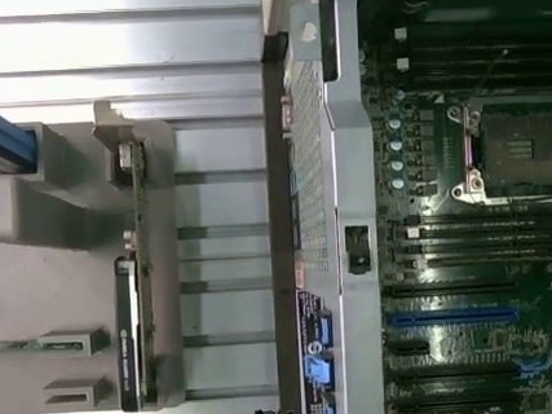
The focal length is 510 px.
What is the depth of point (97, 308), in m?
0.370
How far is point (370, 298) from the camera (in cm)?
21.1
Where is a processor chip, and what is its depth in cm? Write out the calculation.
Pixel: (520, 144)
Opposite edges: (521, 116), (522, 186)
Size in the image = √((522 − 521)² + (186 − 116)²) = 70 px
True size ≈ 4.9 cm
Depth = focal length × true size / size in the image = 510 × 4.9 / 70 = 35.7 cm
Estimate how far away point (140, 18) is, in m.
0.369
